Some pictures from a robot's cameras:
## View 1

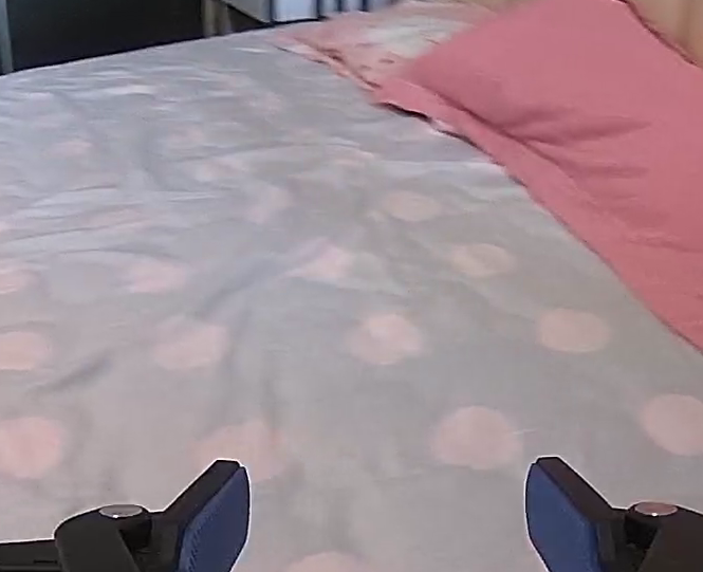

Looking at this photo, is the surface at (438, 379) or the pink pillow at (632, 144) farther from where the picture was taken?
The pink pillow at (632, 144), I'd say.

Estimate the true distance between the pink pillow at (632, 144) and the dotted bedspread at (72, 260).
About 0.66 m apart.

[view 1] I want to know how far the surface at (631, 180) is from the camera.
It's roughly 0.88 m from the lens.

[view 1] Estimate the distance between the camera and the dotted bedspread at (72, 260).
Estimated at 0.82 m.

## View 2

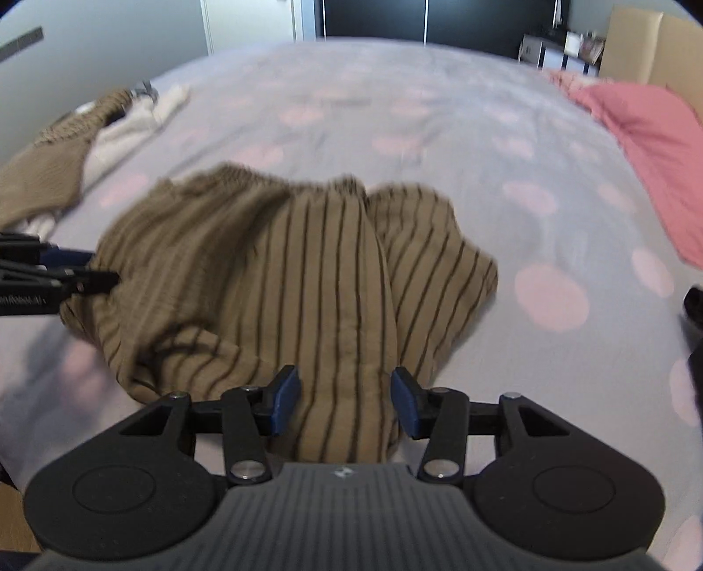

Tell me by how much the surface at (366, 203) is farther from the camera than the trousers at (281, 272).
Approximately 0.04 m.

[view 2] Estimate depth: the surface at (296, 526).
Roughly 0.04 m.

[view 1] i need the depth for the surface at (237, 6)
Its depth is about 2.02 m.

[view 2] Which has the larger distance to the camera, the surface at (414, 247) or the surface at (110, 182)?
It would be the surface at (110, 182).

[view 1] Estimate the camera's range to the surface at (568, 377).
The camera is 0.65 m from the surface at (568, 377).

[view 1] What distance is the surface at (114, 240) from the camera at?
Estimated at 0.86 m.

